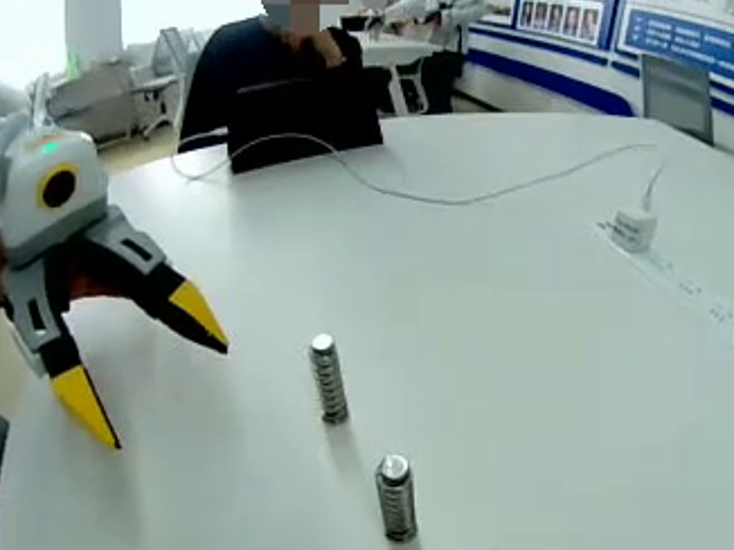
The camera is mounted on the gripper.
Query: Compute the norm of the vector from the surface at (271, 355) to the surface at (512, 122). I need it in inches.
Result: ~27.2 in
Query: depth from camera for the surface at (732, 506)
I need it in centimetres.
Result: ~18.3 cm
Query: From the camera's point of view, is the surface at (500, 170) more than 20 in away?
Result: yes
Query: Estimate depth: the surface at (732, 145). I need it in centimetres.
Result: ~170.3 cm
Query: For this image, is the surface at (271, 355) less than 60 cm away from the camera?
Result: yes
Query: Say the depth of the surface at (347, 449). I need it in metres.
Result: ~0.251 m
